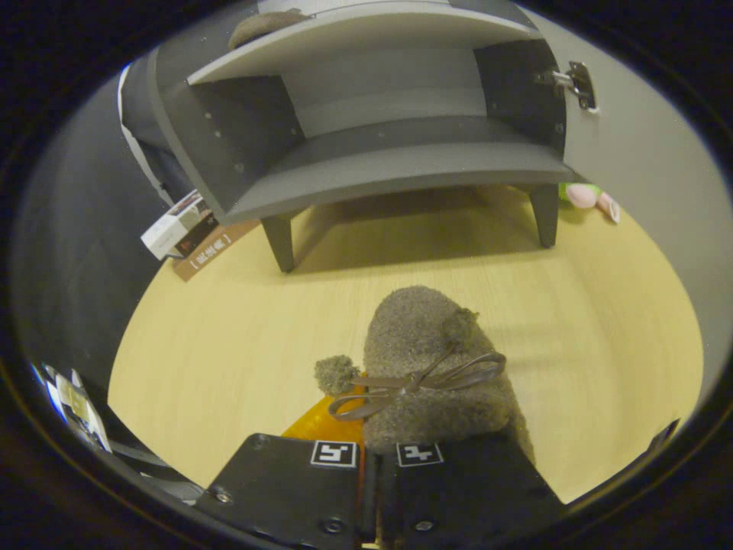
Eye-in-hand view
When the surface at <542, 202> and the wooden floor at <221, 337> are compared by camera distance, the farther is the wooden floor at <221, 337>.
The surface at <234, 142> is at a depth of 22.2 cm.
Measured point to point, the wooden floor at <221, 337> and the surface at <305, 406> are 16.8 cm apart.
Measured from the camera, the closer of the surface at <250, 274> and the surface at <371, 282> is the surface at <371, 282>.
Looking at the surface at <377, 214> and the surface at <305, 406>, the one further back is the surface at <377, 214>.
